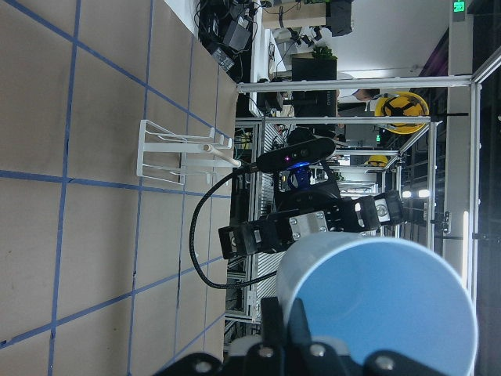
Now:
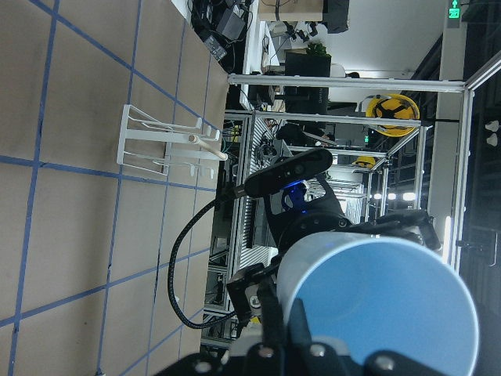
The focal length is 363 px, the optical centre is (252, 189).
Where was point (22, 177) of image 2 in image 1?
[52, 193]
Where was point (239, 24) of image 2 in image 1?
[245, 35]
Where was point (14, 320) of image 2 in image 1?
[51, 327]
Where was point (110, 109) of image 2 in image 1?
[128, 125]
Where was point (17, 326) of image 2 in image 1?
[54, 332]
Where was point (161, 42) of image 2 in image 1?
[172, 58]
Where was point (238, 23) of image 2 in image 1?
[243, 34]
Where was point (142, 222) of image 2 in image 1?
[162, 231]
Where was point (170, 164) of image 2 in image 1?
[186, 174]
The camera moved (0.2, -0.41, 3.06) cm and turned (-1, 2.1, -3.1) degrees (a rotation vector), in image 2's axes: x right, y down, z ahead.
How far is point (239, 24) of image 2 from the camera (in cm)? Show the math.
Match in image 1: (245, 35)
Lens distortion: small
Corrected for the turn = (245, 35) rotated by (1, -2.1, 3.1) degrees = (240, 27)
Parallax in y = 27 - 24 = 3 px, too small to triangulate
Estimated depth ≈ 136.5 cm
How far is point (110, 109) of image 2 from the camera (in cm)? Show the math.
Match in image 1: (128, 125)
Lens distortion: small
Corrected for the turn = (128, 125) rotated by (1, -2.1, 3.1) degrees = (116, 110)
Parallax in x = 116 - 110 = 6 px, too small to triangulate
Estimated depth ≈ 74.0 cm
